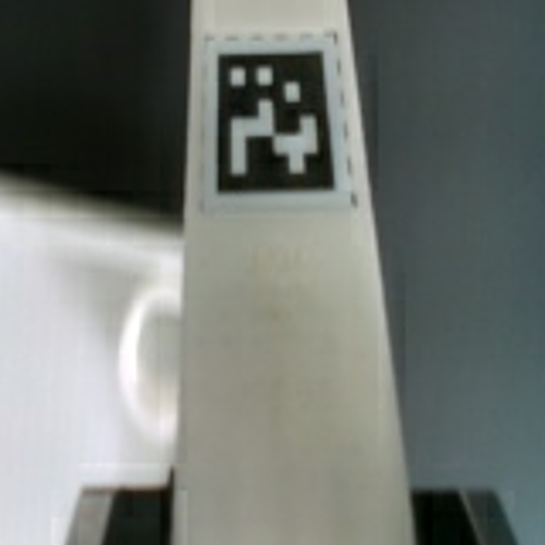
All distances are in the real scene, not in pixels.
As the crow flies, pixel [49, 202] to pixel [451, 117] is 6.6 in.
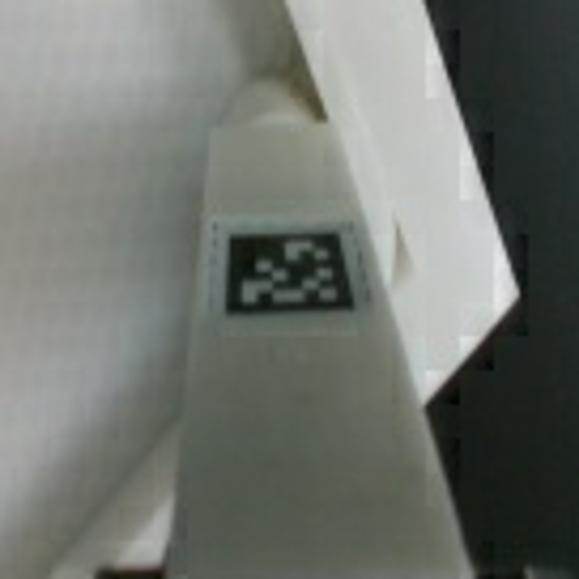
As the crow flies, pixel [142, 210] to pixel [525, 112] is 4.3 in.
